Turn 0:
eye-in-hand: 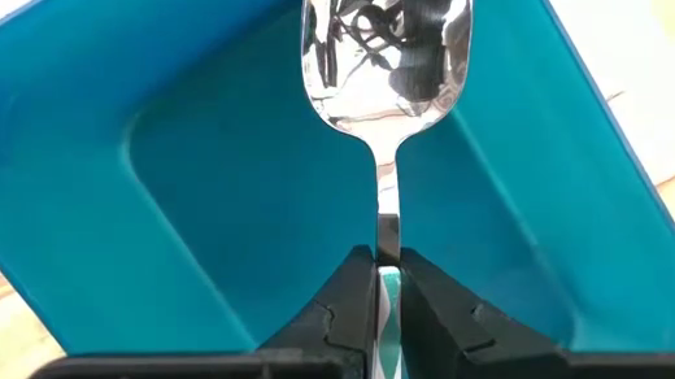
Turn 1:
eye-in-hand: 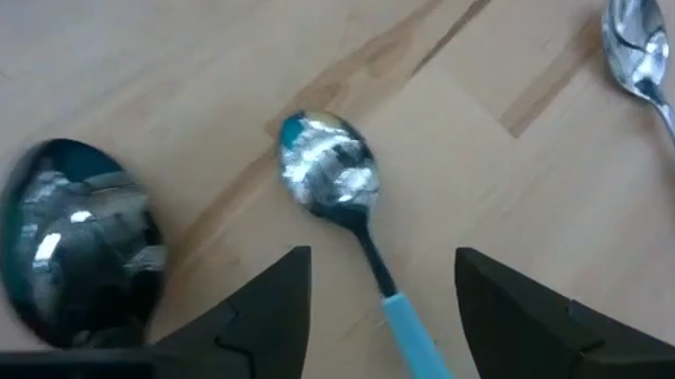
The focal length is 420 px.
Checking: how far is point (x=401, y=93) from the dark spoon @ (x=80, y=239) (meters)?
0.111 metres
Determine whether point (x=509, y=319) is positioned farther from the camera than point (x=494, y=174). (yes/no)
no
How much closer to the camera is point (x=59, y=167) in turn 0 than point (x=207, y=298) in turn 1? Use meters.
0.023 metres
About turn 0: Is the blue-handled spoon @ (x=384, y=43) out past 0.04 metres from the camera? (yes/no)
yes
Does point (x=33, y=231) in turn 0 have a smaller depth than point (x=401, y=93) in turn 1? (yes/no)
yes
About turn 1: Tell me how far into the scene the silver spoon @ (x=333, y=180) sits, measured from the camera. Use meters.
0.136 metres
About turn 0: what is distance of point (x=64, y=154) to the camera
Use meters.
0.115 metres
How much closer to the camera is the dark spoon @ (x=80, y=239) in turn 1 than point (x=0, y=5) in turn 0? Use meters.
0.023 metres
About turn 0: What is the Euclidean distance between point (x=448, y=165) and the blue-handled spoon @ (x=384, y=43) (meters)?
0.075 metres
